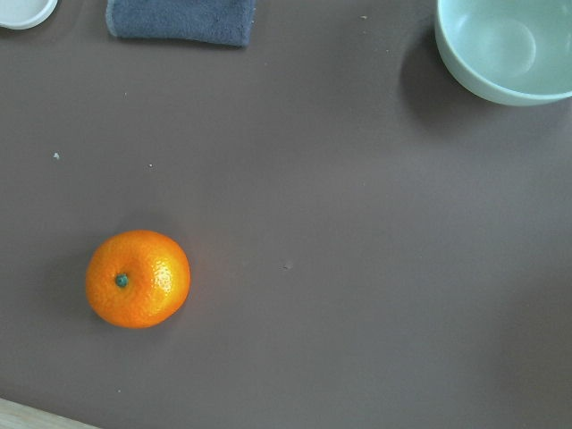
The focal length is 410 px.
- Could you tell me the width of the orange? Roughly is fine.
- 7 cm
